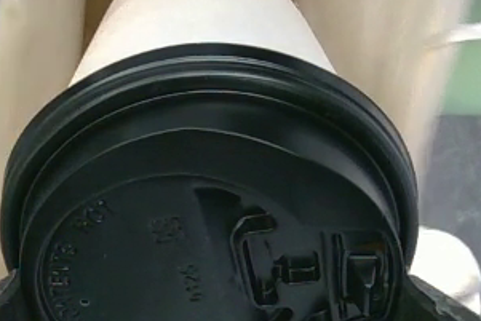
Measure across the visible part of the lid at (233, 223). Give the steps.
Physical span ≈ 8.1 cm
Endpoints: (2, 223), (416, 223)
Span in the image = 416 - 2 = 414 px
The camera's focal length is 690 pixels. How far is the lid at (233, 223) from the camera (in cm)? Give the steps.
Distance = focal length · physical span / span in the image = 690 · 8.1 / 414 = 13.5 cm
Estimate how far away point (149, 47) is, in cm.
14.0
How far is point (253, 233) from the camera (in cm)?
13.0
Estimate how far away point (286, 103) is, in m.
0.12
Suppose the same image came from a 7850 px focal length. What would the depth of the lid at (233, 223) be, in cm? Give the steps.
Distance = focal length · physical span / span in the image = 7850 · 8.1 / 414 = 153.6 cm
